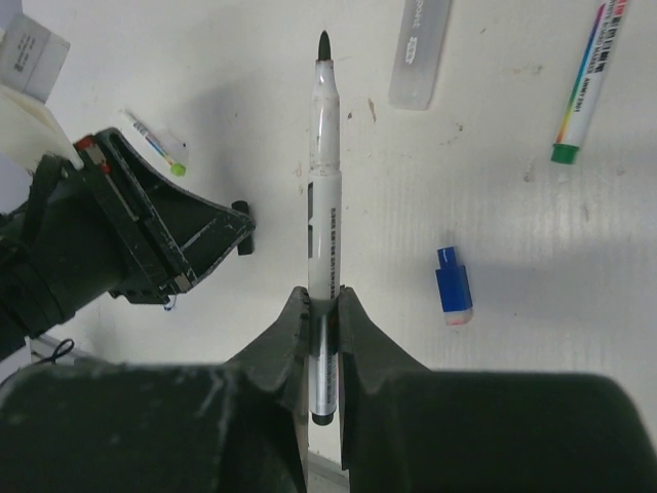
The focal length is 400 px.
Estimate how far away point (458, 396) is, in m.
0.033
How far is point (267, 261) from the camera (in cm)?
30.3
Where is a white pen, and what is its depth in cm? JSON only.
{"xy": [324, 179], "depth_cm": 11.2}
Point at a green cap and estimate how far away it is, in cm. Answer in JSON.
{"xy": [565, 153], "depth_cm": 17.3}
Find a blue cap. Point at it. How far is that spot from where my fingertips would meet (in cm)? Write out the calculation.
Where the fingertips would meet: pixel (326, 296), depth ≈ 14.9 cm
Blue cap: pixel (453, 276), depth ≈ 20.4 cm
Forward = object depth − fingertip depth = 20.4 − 14.9 = 5.5 cm
Right of the fingertips ≈ 6.4 cm
Down from the fingertips ≈ -0.4 cm
Distance = √(forward² + right² + down²) = √(5.5² + 6.4² + (-0.4)²) = 8.4 cm
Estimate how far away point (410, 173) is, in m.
0.227
